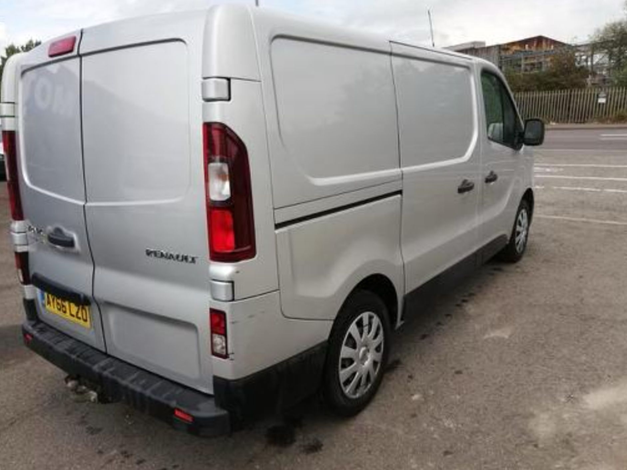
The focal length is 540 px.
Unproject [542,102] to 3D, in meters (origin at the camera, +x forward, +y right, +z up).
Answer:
(31.16, 13.21, 7.62)

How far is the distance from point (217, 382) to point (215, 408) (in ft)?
0.36

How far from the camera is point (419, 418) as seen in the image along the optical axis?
2.99m

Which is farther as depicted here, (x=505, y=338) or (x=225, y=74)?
(x=505, y=338)

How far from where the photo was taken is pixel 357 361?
2.97 metres

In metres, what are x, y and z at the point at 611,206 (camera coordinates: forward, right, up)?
(8.45, 4.66, 0.45)

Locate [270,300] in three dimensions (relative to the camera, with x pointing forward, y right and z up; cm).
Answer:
(228, -18, -27)

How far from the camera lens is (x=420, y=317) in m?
4.39

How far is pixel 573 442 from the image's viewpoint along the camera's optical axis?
107 inches

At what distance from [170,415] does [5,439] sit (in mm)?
1290

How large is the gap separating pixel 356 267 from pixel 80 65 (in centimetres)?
163

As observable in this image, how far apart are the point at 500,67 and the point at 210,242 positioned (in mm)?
42009

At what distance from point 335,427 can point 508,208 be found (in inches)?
120

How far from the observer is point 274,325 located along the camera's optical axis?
2.34 meters

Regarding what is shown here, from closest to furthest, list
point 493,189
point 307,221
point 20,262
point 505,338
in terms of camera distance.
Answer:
point 307,221 < point 20,262 < point 505,338 < point 493,189

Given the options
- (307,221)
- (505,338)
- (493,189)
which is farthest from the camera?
(493,189)

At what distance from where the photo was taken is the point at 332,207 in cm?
258

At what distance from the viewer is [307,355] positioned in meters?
2.55

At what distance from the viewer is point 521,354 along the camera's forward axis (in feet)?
12.1

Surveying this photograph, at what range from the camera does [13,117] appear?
2.96m

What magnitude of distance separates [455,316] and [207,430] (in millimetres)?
2687

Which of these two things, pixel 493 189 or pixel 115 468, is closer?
pixel 115 468
